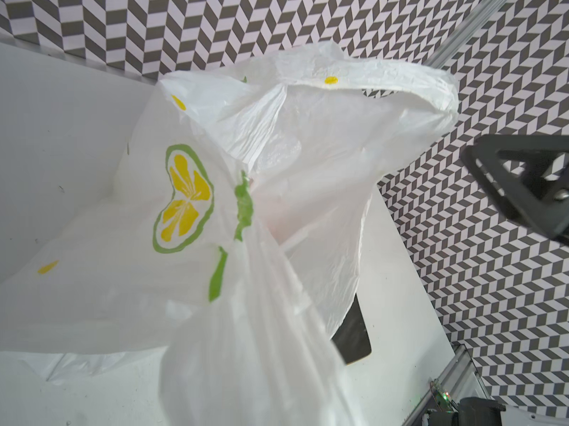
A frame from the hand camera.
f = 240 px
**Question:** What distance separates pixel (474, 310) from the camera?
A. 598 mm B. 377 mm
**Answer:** A

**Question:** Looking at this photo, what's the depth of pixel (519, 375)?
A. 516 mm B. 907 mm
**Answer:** A

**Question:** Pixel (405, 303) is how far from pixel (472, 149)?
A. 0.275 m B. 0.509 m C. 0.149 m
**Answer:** B

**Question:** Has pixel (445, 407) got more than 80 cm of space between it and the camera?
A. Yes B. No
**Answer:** B

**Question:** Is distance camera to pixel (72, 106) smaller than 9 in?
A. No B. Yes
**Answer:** A

